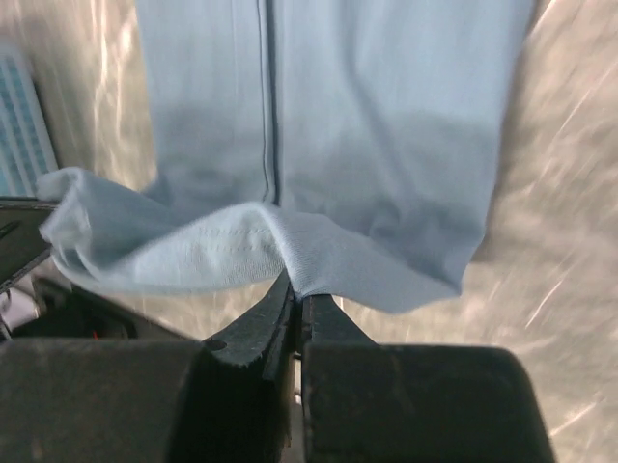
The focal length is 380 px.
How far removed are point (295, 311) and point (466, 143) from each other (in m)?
0.134

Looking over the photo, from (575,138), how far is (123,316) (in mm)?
436

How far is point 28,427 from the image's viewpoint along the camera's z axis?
2.9 centimetres

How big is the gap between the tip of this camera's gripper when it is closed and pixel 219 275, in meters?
0.044

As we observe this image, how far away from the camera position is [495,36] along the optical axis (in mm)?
168

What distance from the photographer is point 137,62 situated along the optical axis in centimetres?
28.6

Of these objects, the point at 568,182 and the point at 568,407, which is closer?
the point at 568,182

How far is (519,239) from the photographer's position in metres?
0.190

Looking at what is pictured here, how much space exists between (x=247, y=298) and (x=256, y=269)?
15.0 cm

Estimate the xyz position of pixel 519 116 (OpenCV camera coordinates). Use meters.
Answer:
(0.093, -0.052, 0.173)

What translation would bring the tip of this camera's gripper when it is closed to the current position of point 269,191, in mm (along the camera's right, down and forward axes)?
(-26, -44, 106)

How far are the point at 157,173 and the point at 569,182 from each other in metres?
0.283

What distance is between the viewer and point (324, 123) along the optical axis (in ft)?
0.735

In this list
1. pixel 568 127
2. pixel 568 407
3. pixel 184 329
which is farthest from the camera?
pixel 184 329

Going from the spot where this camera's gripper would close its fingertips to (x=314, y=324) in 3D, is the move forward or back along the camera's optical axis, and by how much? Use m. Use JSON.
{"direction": "back", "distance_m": 0.061}

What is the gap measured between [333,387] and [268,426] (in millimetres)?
37

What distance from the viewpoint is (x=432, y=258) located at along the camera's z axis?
0.674 feet

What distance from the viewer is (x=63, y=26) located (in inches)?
12.48

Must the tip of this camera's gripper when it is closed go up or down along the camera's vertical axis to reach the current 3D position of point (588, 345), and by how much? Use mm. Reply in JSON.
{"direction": "down", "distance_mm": 40}

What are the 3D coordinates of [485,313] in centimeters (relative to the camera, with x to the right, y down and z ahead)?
(9.4, 4.7, 21.0)

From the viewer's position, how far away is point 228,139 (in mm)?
265

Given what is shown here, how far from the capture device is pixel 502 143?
18.0cm

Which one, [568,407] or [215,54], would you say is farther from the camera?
[215,54]

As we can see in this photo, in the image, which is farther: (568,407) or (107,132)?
(107,132)

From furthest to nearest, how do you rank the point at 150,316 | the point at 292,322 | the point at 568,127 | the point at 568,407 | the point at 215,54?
the point at 150,316 > the point at 215,54 > the point at 568,407 > the point at 568,127 > the point at 292,322

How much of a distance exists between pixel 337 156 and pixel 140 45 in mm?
180

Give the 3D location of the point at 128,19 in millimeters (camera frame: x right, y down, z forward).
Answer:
(-139, -155, 277)
